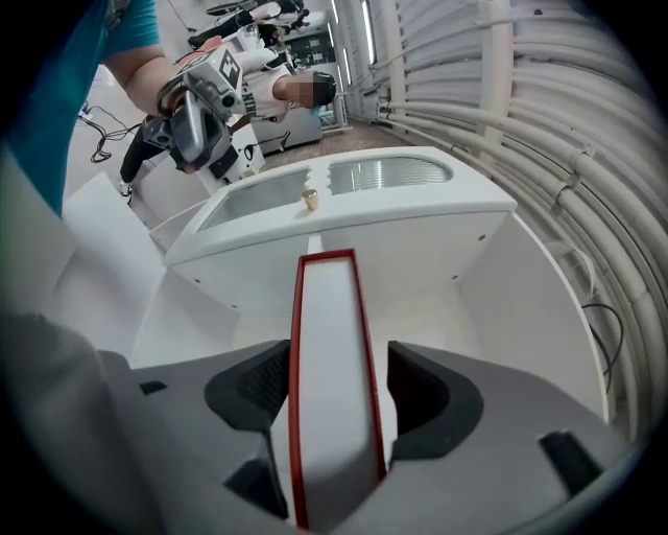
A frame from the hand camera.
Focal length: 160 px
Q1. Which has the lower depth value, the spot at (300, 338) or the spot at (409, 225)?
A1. The spot at (300, 338)

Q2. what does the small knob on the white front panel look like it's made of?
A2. Brass or gold-coloured metal

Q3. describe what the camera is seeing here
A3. A gripper holds a flat white object with red edges over an open white drawer or cabinet, with a person's arm, another gripper device and other people in the background.

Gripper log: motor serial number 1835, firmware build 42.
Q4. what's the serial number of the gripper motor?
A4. 1835

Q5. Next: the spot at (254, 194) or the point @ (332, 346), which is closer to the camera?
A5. The point @ (332, 346)

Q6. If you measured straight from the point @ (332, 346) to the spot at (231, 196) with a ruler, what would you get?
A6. 43.7 cm

